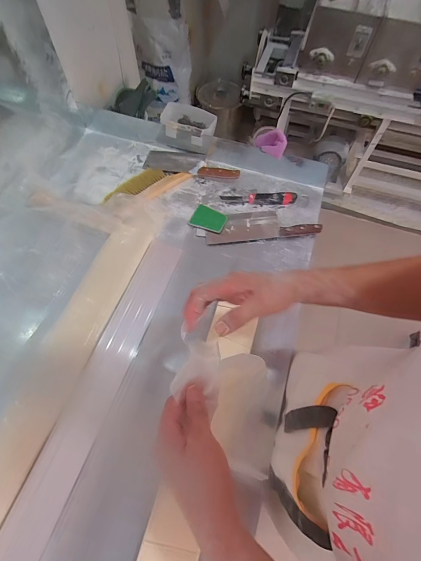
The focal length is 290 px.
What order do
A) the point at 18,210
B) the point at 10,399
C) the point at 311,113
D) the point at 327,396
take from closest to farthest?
the point at 327,396 → the point at 10,399 → the point at 18,210 → the point at 311,113

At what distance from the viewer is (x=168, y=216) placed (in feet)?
2.75

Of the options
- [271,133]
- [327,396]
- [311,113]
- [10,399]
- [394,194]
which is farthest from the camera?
[394,194]

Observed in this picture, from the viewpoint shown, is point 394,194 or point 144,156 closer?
point 144,156

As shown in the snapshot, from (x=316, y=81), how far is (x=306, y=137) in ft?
2.71

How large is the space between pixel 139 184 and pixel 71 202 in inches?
7.78

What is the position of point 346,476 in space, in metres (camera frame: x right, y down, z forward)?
(0.132, 0.191, 0.287)

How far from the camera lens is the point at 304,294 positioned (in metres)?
0.38

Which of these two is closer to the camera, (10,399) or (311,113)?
(10,399)

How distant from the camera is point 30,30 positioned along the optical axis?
69.5cm

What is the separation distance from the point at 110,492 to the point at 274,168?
38.01 inches

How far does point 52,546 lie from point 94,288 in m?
0.51

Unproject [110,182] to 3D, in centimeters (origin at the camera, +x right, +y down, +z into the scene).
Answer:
(-30.9, -30.4, 91.4)

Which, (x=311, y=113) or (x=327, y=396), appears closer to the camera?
(x=327, y=396)

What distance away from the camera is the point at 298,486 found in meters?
0.43

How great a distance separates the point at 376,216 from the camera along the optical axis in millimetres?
2102

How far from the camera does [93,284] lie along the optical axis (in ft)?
2.39

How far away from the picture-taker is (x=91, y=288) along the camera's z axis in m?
0.72

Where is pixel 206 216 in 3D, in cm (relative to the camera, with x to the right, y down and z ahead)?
(-1.1, -18.5, 85.3)

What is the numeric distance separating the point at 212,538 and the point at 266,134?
35.63 inches

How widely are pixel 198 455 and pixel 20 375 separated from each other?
0.56 meters

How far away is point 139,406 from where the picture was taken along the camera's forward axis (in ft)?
2.34

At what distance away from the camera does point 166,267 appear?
794mm
